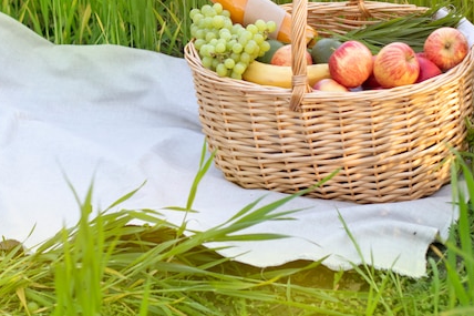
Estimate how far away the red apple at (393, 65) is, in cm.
301.7
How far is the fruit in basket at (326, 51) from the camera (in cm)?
316.8
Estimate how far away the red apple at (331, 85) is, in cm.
304.3
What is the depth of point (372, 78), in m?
3.08
